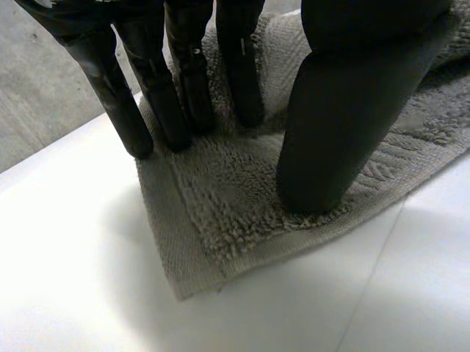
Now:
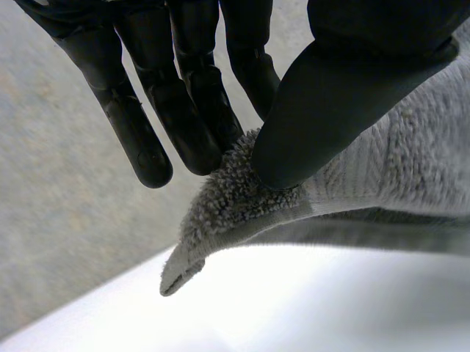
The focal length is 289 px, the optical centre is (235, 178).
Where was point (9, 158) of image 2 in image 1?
out of view
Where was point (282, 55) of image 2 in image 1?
out of view
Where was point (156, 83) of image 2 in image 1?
moved
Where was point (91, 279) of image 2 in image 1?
out of view
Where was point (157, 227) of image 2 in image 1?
out of view
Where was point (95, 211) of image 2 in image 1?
out of view
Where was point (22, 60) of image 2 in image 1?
out of view
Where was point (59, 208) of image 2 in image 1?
out of view
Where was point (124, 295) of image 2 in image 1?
out of view
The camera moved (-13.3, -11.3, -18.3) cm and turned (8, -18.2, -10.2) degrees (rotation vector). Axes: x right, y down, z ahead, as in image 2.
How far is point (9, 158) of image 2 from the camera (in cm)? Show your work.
Match in image 1: out of view, so can't triangulate
Estimated depth ≈ 53.3 cm
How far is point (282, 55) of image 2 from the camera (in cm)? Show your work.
Match in image 1: out of view, so can't triangulate
Estimated depth ≈ 76.7 cm
